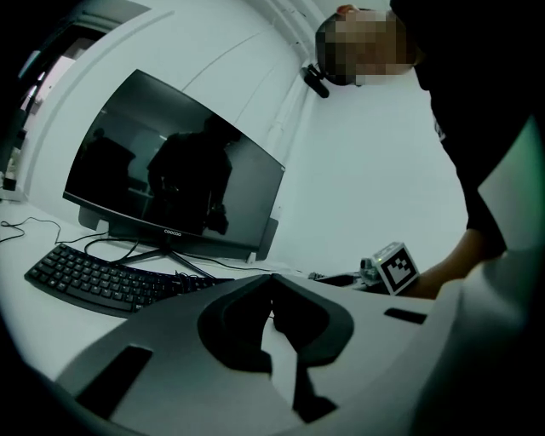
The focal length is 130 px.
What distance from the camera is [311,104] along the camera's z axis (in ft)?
3.003

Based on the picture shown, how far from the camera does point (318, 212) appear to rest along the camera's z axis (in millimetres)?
850

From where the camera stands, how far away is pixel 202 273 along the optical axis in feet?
1.095

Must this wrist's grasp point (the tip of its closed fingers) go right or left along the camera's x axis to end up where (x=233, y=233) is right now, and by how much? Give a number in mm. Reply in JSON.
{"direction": "left", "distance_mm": 134}

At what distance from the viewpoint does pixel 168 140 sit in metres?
0.239

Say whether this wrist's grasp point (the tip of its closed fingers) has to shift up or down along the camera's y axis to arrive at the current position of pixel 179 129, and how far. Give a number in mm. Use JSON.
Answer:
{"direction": "up", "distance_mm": 277}

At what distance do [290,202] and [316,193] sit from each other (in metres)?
0.199

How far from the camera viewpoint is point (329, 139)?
94.0 cm

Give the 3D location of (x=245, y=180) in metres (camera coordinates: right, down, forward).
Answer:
(-0.087, -0.119, 0.413)

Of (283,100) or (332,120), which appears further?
(332,120)

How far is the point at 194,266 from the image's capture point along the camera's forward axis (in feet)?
1.110

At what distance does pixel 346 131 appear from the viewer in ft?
2.823

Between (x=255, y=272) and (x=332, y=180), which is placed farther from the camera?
(x=332, y=180)

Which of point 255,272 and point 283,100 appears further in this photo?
point 283,100

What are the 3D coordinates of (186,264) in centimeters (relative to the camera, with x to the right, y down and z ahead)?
(-26.4, 15.0, 33.7)

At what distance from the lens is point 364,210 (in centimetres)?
67.0

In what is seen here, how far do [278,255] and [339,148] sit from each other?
0.961 meters

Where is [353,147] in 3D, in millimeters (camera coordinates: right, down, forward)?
(609, -507, 794)

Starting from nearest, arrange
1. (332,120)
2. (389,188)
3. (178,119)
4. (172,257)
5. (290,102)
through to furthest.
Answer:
(178,119)
(172,257)
(389,188)
(290,102)
(332,120)

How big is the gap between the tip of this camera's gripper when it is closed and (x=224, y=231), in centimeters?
32.0

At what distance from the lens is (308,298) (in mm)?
65

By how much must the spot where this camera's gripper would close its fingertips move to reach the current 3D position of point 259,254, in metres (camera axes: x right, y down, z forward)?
(-0.075, 0.151, 0.549)

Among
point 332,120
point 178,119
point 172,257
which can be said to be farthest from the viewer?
point 332,120

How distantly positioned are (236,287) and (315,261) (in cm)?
79.4

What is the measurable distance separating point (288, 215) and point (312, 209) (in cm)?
18.1

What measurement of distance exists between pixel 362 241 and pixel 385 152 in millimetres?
626

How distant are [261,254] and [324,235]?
41.8 centimetres
